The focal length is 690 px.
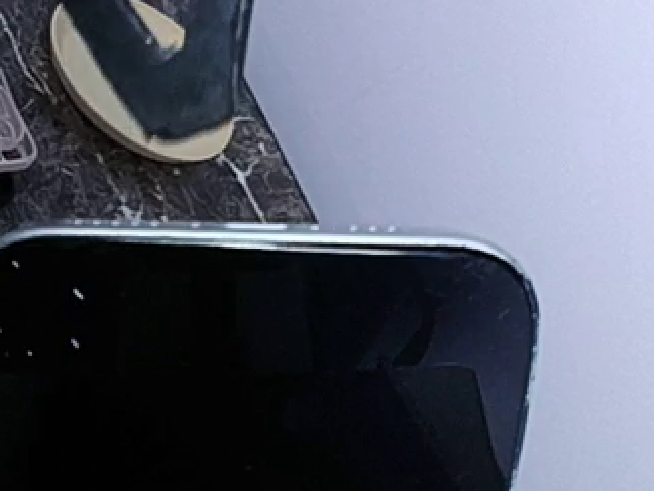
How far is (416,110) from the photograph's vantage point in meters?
0.687

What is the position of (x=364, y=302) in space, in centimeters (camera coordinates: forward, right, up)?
(8.1, 0.4, -0.7)

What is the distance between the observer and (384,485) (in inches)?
3.34

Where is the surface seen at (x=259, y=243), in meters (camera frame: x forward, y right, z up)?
(0.078, -0.008, 0.000)

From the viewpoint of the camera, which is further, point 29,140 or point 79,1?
point 29,140

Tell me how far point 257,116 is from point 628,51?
0.395 meters

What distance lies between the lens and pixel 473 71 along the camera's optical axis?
25.68 inches

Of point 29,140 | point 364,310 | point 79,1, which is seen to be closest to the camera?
point 364,310

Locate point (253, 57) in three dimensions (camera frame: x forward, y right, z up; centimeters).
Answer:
(79.5, -8.5, 22.2)

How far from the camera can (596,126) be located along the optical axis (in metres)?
0.592

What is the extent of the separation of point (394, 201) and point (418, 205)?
2.8 centimetres

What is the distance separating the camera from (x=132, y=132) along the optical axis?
0.558 metres

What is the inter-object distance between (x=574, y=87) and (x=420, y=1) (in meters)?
0.185

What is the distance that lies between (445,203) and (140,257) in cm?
61.6

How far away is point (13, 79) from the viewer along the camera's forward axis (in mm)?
495

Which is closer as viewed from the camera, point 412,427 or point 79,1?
point 412,427

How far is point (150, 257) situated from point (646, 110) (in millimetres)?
589

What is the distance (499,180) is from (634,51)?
0.177 metres

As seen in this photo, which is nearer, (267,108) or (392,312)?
(392,312)

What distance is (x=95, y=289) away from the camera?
76 millimetres

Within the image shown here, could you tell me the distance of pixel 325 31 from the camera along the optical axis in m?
0.741

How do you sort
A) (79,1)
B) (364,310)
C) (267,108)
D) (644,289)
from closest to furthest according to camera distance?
(364,310), (79,1), (644,289), (267,108)

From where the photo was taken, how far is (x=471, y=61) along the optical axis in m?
0.653
